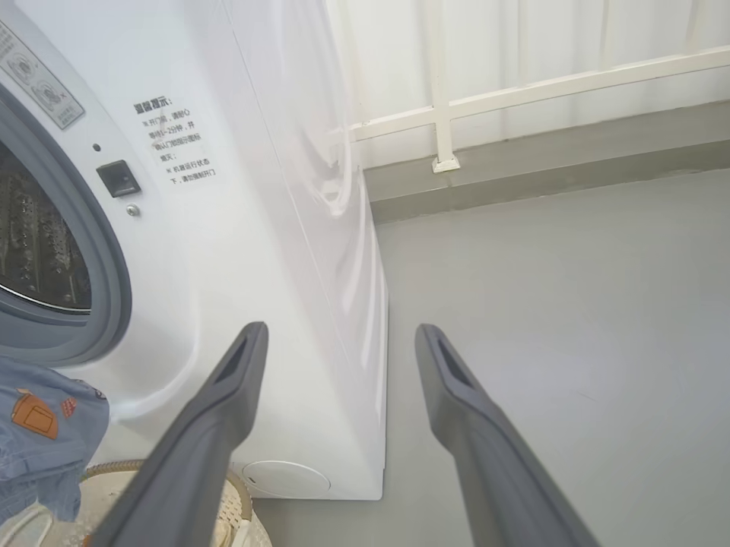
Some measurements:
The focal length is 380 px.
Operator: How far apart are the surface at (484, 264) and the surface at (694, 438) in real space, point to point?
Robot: Just about 19.7 inches.
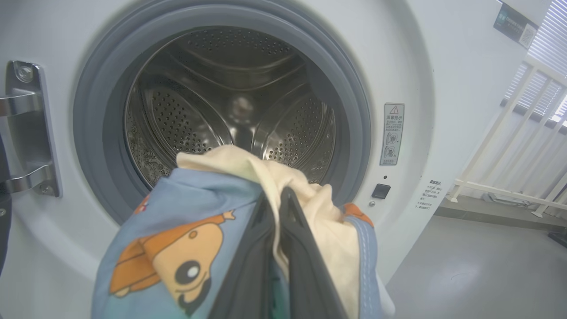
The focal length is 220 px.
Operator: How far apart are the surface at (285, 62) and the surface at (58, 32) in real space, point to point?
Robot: Just about 17.0 inches.
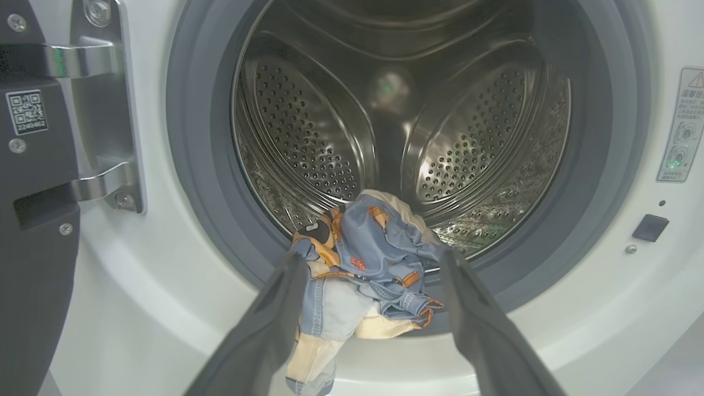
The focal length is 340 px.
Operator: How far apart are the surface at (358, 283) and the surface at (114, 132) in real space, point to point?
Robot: Just about 8.5 inches.
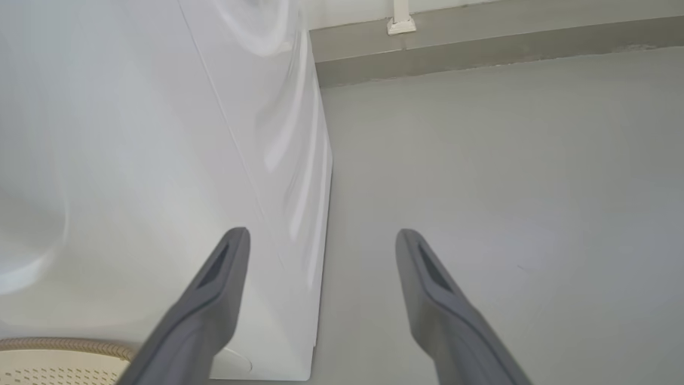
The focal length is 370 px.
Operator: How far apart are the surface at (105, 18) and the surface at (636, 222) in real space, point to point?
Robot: Just about 26.4 inches.
